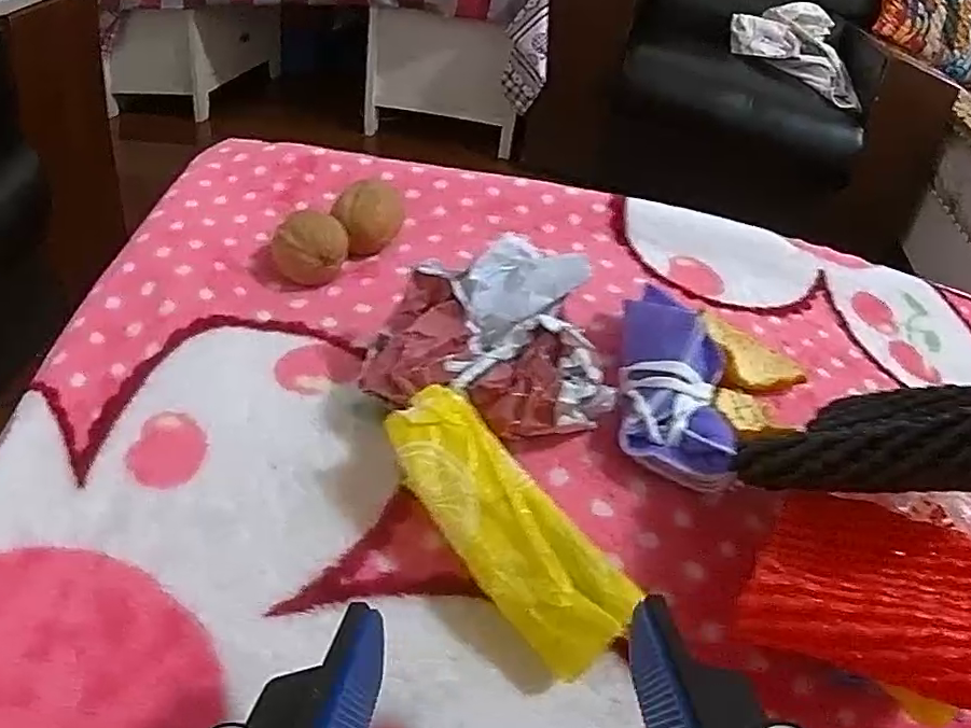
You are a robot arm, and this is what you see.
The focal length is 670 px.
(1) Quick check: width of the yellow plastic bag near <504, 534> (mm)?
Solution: 30 mm.
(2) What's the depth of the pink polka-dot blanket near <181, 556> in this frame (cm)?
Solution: 18.3 cm.
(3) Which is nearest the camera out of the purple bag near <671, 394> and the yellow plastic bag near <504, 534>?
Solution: The yellow plastic bag.
